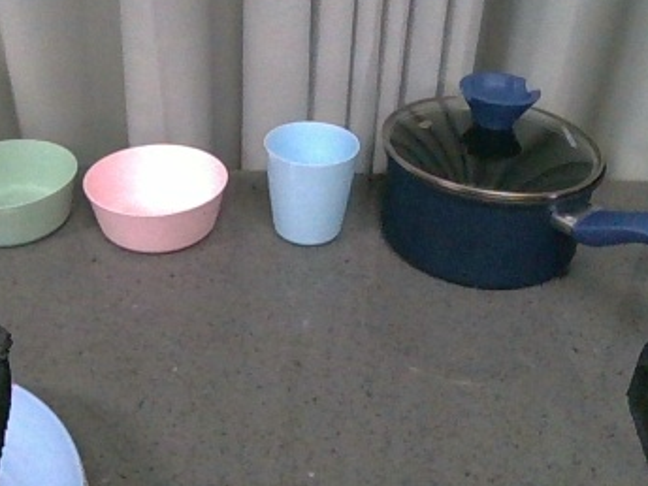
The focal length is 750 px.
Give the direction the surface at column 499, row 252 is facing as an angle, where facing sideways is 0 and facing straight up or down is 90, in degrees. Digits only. 6
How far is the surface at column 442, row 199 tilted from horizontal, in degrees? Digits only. 82
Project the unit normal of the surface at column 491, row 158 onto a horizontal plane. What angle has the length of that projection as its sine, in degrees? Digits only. 4
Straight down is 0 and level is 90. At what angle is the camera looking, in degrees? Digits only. 57
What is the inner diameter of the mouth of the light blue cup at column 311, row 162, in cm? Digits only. 6.7
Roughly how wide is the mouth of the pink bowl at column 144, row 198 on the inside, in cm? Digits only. 11.1
